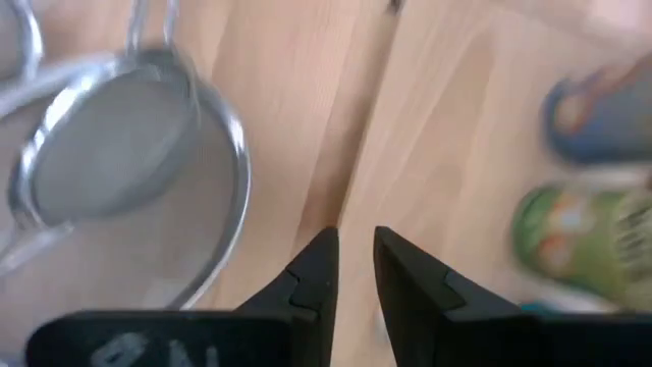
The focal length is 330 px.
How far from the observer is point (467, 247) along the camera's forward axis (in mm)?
220

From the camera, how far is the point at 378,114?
0.213 m

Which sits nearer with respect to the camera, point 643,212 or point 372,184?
point 643,212

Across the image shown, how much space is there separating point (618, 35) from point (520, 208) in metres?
0.202

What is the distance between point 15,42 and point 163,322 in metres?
0.255

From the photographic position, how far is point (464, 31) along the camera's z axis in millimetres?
220

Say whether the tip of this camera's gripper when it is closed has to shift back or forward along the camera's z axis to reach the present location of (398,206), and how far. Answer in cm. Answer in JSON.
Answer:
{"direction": "forward", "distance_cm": 10.5}

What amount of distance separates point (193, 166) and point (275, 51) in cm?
10.6

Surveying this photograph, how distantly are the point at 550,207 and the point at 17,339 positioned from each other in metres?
0.369

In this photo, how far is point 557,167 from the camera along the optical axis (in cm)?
23.0

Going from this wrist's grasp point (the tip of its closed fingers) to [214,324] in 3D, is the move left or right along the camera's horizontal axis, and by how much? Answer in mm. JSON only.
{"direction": "left", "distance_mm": 22}

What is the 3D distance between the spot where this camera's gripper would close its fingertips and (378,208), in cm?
10.6

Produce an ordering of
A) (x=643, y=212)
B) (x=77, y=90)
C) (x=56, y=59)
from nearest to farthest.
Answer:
1. (x=643, y=212)
2. (x=77, y=90)
3. (x=56, y=59)

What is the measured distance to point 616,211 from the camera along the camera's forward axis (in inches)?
6.33

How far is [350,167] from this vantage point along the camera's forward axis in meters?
0.257

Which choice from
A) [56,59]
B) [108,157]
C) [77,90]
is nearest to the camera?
[108,157]

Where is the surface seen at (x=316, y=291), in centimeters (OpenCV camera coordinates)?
(-0.2, 2.0, 6.1)

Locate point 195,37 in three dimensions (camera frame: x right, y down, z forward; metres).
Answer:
(-0.096, -0.107, 0.241)

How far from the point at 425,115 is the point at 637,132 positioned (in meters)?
0.108

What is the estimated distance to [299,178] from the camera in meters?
0.252

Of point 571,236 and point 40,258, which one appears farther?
point 40,258

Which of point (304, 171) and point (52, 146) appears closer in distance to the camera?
point (52, 146)

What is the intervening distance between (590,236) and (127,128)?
259 millimetres

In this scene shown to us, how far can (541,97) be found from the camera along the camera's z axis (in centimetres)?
22.8

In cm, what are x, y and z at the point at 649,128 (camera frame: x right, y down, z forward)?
(16.2, -2.7, 16.3)

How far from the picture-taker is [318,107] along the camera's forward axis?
0.253m

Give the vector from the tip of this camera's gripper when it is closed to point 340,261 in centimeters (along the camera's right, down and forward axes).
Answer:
(-0.1, 3.2, 10.1)
